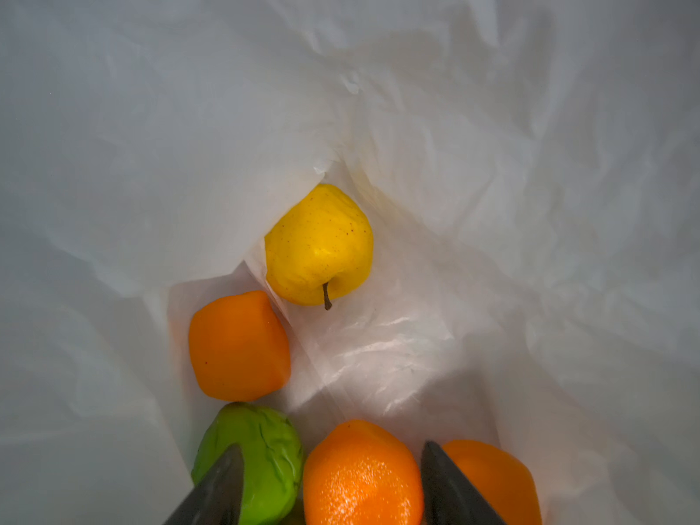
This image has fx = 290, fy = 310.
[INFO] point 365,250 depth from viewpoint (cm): 18.6
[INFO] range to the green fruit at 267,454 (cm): 16.3
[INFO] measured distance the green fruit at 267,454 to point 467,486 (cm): 12.5
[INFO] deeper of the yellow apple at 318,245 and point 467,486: yellow apple at 318,245
